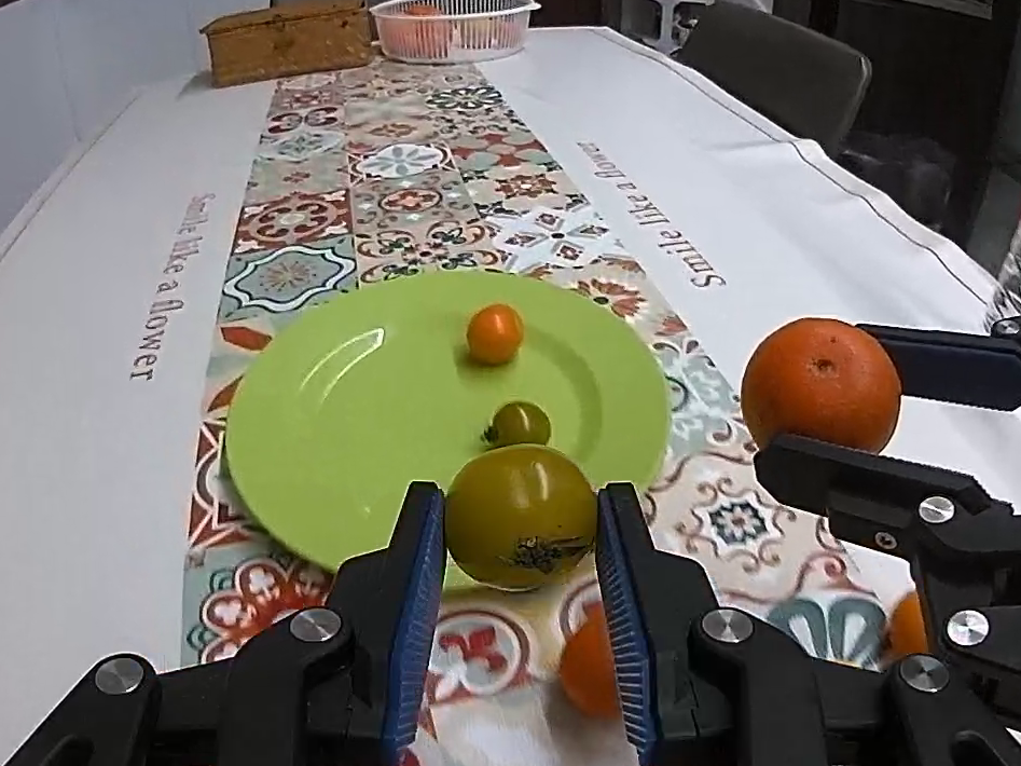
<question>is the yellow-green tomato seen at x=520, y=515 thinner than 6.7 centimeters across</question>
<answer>yes</answer>
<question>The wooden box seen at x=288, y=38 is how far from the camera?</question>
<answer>Around 88.3 centimeters.</answer>
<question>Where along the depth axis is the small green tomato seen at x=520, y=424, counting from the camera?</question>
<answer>It's about 29.6 centimeters away.</answer>
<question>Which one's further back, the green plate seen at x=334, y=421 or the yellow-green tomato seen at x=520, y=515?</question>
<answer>The green plate is deeper.</answer>
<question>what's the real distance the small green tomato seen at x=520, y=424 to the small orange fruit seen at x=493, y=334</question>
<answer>Estimated: 6.8 centimeters.</answer>
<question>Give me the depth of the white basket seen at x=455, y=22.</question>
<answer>Roughly 87.0 centimeters from the viewpoint.</answer>
